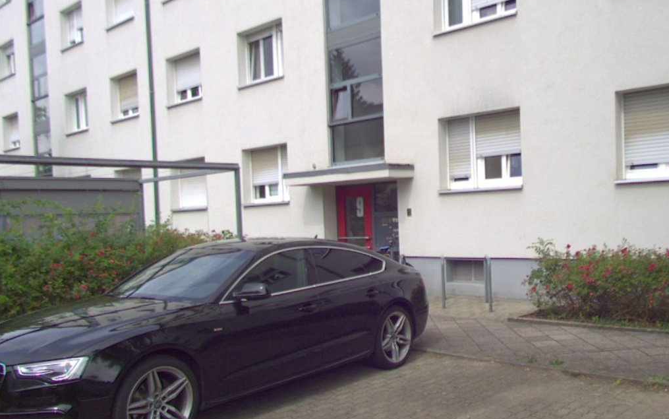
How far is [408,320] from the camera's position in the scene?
691cm

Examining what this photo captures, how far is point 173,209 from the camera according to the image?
19.0 m

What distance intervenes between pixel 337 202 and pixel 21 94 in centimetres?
1767

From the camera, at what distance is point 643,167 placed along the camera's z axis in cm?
947

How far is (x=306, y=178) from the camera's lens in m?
13.6

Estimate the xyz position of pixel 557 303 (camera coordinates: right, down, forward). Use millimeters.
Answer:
(3126, 1273, 8883)

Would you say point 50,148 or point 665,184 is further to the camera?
point 50,148

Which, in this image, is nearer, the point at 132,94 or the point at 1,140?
the point at 132,94

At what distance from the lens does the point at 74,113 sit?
2409 cm

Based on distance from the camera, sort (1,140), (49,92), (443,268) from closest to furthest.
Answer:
(443,268) → (49,92) → (1,140)

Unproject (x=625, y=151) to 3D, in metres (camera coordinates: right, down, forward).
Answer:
(4.44, -0.86, 9.65)

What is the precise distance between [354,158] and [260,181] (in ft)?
8.39

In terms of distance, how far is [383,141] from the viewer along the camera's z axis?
42.2 feet

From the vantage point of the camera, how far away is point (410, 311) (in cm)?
703

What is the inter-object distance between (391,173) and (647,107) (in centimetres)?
449

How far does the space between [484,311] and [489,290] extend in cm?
95

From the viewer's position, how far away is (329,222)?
14400mm

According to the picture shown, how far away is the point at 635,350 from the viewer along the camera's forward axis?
6.93 meters

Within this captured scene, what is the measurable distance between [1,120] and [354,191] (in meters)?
20.2

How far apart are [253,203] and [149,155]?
16.0ft

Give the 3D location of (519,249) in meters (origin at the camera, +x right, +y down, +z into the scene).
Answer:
(3.11, 0.64, 10.74)

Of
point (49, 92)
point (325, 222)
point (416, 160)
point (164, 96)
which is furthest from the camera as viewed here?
point (49, 92)

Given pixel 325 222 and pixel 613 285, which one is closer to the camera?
pixel 613 285
